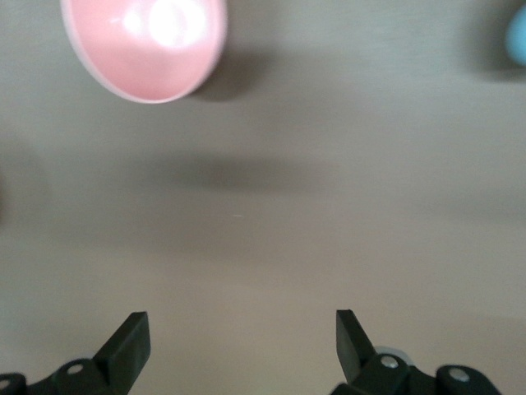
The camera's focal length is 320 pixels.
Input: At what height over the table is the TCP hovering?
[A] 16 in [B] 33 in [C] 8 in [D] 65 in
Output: C
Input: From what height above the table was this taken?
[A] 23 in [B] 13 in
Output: B
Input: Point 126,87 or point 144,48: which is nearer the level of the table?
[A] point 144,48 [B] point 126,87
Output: A
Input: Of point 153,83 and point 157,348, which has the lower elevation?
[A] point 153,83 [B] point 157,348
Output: B
